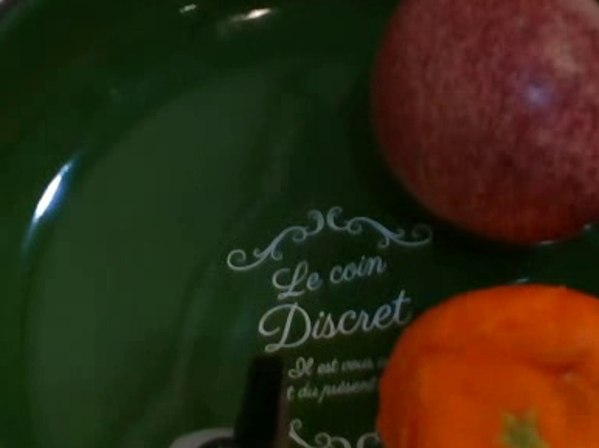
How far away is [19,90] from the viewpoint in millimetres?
247

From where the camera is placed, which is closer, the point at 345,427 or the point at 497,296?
the point at 497,296

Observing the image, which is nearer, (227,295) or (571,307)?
(571,307)

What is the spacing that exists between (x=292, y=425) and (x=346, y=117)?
8.2cm

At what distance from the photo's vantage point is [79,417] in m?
0.243

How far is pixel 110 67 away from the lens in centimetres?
25.5

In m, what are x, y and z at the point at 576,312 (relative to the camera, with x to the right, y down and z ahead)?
(0.056, 0.018, 0.188)

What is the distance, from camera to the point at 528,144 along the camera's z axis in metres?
0.191

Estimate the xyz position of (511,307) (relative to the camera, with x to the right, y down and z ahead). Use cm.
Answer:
(4.3, 1.7, 19.0)

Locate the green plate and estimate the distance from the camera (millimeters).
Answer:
(100, 234), 252 millimeters

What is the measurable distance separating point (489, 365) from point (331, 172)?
3.15 inches

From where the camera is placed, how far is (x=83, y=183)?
0.837 ft

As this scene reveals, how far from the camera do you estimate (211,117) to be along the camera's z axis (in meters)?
0.255

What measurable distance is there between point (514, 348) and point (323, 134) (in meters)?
0.088

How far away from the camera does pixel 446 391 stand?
18.7cm

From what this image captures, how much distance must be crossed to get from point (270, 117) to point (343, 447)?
0.291 ft

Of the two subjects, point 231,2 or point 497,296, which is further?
point 231,2

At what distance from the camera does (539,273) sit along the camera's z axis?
235 mm

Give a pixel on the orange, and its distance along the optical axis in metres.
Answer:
(520, 413), 0.183 metres

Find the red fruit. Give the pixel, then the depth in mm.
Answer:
(514,101), 190 mm
